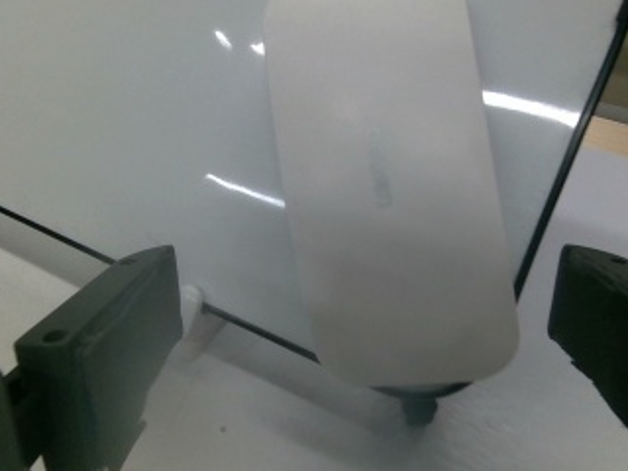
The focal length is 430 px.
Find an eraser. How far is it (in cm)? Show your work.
Position in the image: (393, 197)
Endpoints: (288, 210), (495, 175)
Apparent size = sqrt((495 - 288)^2 + (210 - 175)^2) = 210 px
Physical size: about 6.2 cm
Depth = focal length * physical size / apparent size = 430 * 6.2 / 210 = 12.7 cm
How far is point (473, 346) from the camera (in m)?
0.121
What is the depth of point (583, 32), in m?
0.128
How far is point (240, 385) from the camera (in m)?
0.175
